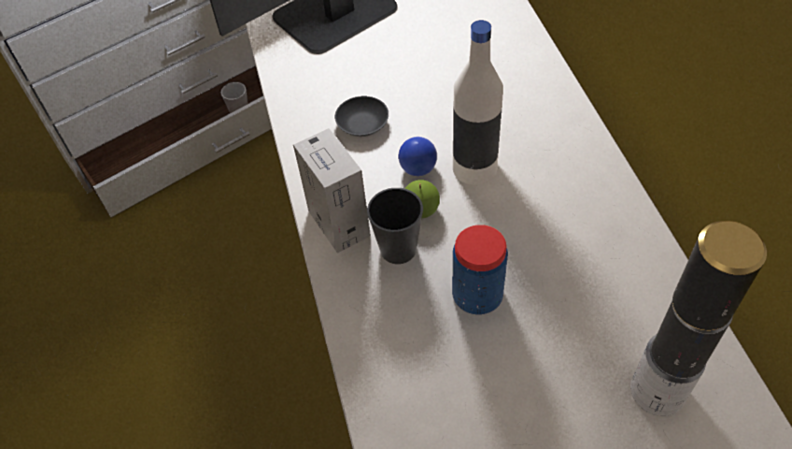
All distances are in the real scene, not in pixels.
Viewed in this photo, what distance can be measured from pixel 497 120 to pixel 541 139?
0.19 meters

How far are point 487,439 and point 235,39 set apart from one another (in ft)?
4.92

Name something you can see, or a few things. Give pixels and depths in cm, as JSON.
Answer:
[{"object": "ball", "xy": [417, 156], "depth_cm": 126.6}, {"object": "cup", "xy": [396, 216], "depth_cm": 121.2}]

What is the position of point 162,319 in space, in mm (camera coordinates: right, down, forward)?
(-588, 238, 1945)

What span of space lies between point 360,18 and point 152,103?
2.723 ft

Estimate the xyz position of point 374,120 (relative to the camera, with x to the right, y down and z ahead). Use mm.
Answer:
(-38, -188, 1396)

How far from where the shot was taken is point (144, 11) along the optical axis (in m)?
1.93

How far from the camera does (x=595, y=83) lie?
2365 mm

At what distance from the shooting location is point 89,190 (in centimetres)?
220.2

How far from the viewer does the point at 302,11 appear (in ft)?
5.19

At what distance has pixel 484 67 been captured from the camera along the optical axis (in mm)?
1122

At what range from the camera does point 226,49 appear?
2168 mm

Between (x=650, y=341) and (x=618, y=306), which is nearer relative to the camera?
(x=650, y=341)

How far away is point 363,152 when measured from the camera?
53.42 inches

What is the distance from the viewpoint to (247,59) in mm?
2238

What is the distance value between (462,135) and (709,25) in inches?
64.85

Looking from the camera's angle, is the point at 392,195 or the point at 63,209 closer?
the point at 392,195
